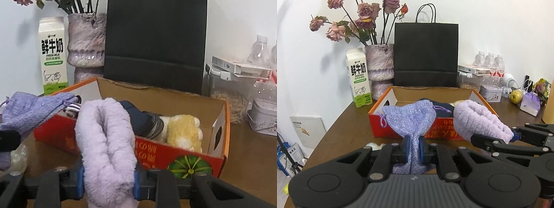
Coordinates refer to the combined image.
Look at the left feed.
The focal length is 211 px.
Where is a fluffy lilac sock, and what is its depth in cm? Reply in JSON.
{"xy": [107, 147], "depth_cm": 12.8}
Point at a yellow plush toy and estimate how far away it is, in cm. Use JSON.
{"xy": [183, 132], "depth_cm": 29.8}
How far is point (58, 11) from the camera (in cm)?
66.5
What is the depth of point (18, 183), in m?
0.08
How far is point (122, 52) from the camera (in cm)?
51.6
